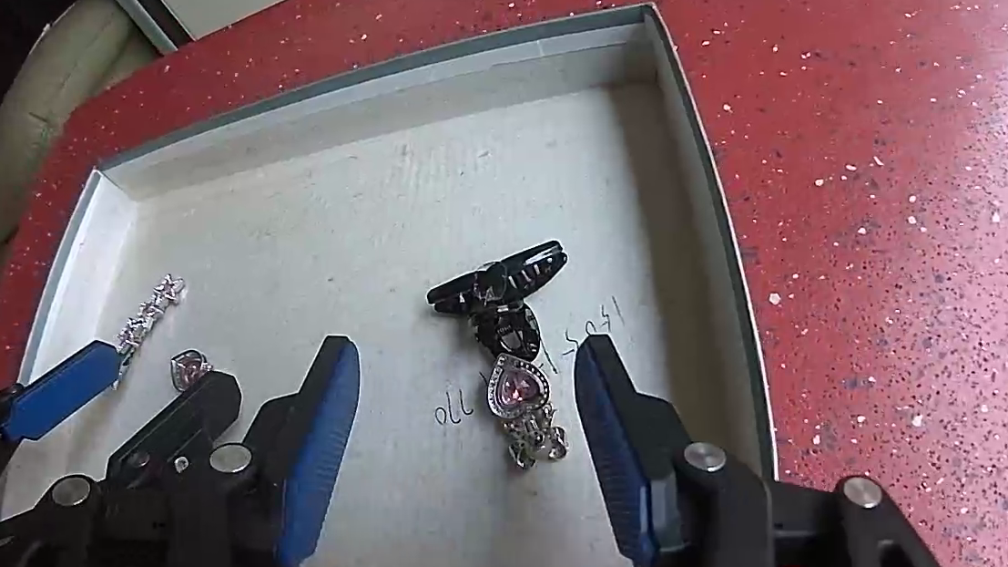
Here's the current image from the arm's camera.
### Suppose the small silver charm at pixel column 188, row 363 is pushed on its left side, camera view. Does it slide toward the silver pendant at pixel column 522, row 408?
Yes

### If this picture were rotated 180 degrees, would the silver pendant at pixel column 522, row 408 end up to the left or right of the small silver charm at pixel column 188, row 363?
Left

